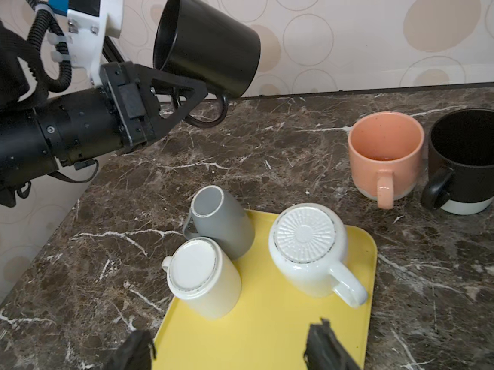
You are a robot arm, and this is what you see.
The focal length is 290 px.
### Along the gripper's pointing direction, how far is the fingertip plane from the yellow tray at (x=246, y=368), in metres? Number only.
0.160

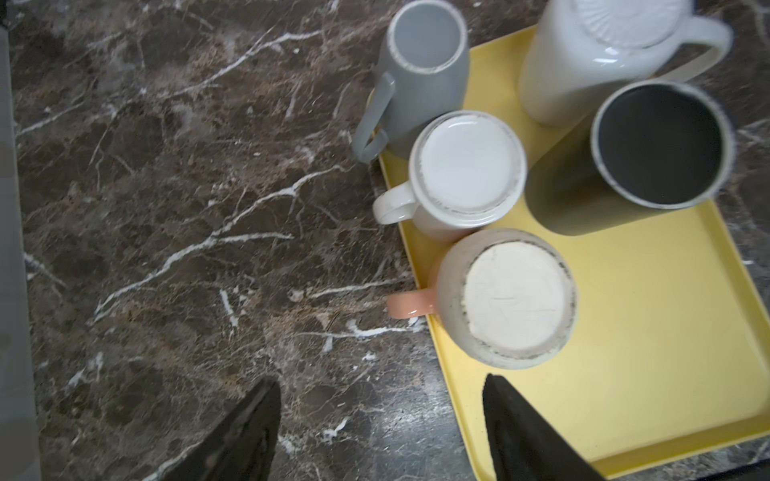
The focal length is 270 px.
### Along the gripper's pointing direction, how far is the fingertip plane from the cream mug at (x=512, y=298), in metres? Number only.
0.068

